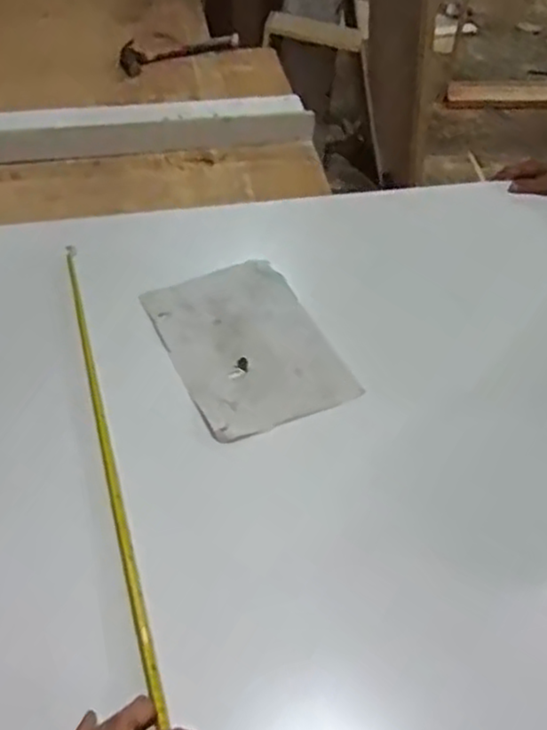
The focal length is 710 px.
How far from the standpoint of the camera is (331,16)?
7.072ft

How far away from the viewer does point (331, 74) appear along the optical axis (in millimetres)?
2273

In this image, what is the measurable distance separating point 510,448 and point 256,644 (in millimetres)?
428

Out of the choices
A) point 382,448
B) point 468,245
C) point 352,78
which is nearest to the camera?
point 382,448

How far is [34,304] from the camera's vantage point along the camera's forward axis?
99.3cm

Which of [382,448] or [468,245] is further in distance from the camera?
[468,245]

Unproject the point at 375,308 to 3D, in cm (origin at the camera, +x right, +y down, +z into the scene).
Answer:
(14.8, -8.3, 103.3)

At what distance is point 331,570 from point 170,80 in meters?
1.056

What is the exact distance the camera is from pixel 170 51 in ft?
4.996

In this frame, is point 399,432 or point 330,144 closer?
point 399,432

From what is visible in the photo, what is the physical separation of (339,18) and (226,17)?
1.167ft

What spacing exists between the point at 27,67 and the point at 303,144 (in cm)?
66.9

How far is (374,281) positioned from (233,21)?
1547mm

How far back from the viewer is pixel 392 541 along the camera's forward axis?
3.107 feet

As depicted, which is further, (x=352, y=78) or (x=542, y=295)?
(x=352, y=78)

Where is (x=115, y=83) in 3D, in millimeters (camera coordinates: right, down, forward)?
(-345, -618, 1522)

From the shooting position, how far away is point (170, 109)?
4.372 feet

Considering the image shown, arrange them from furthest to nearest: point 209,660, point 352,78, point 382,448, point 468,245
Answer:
point 352,78
point 468,245
point 382,448
point 209,660

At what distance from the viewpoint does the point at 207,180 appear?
126.7 cm

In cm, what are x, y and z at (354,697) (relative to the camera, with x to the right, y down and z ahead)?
(10.1, 41.5, 89.2)

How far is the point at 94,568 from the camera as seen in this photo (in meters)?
0.769

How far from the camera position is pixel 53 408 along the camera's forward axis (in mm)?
887

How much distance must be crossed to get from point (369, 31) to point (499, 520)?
1.943 meters
